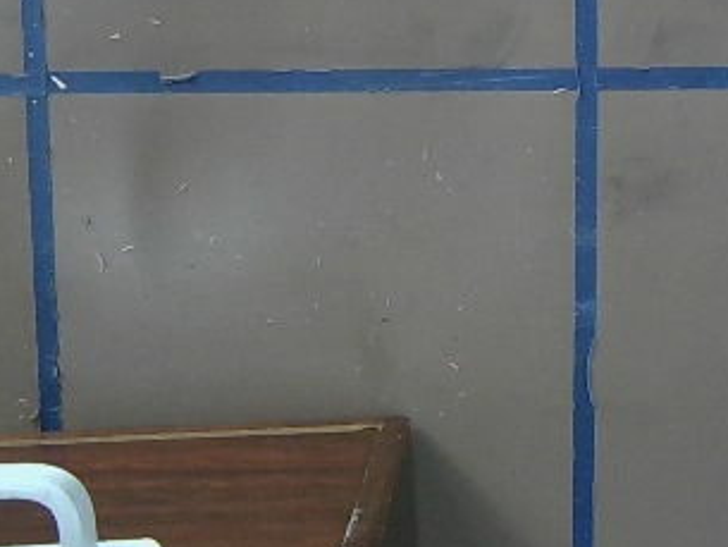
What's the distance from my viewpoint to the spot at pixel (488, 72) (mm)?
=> 493 mm
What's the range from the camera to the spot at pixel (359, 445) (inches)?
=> 19.6 in
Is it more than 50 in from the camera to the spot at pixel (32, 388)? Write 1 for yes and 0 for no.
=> 0
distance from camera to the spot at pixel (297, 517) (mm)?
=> 428 mm
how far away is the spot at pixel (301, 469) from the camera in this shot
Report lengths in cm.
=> 47.5 cm
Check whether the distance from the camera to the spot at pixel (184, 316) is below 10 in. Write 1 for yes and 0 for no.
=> 0
